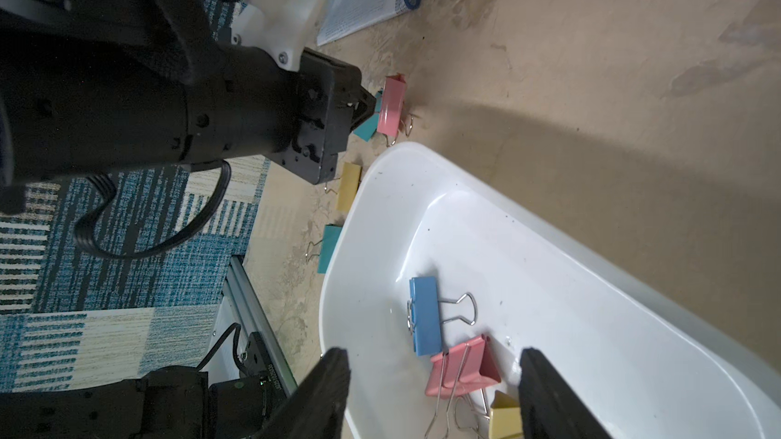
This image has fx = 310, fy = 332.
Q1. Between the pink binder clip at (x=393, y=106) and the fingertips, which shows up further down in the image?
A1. The fingertips

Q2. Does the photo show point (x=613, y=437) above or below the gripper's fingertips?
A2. Below

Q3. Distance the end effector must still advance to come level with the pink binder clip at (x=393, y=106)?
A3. Approximately 23.5 cm

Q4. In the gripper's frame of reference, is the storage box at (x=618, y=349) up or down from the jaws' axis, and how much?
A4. Down: 5.0 cm

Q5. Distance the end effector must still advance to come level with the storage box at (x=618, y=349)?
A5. Approximately 4.6 cm

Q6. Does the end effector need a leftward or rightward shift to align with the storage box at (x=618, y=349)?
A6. Right

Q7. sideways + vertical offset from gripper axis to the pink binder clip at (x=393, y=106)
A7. Left: 3.9 cm, up: 2.4 cm

